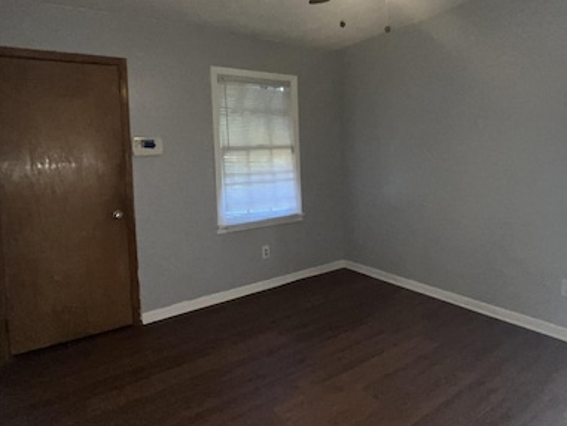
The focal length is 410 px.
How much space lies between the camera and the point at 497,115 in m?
2.85

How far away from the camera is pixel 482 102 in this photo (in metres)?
2.93

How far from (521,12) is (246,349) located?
301cm

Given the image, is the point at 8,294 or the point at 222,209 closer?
the point at 8,294

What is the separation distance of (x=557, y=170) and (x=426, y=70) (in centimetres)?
133

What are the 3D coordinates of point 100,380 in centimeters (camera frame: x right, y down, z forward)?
(-110, 99, 269)

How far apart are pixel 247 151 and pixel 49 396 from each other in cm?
228

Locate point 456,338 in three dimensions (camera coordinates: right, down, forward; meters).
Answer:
(1.21, 0.85, 2.85)

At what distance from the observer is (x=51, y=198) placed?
302cm

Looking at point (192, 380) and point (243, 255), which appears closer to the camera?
point (192, 380)

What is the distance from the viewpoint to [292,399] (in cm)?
235

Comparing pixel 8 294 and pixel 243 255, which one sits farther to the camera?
pixel 243 255

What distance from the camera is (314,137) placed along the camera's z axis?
4212mm

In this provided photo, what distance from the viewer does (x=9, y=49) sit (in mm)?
2751

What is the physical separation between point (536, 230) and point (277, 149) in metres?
2.33

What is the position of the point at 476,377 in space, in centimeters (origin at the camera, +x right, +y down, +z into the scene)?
(113, 94, 240)

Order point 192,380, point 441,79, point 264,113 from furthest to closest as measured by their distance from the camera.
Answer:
point 264,113, point 441,79, point 192,380

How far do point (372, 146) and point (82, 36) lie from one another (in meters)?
2.67

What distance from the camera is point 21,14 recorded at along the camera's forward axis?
2767 millimetres

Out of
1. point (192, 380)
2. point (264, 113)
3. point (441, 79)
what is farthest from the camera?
point (264, 113)

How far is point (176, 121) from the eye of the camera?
3.39 m

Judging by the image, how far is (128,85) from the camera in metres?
3.16

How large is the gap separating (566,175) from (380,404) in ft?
6.15
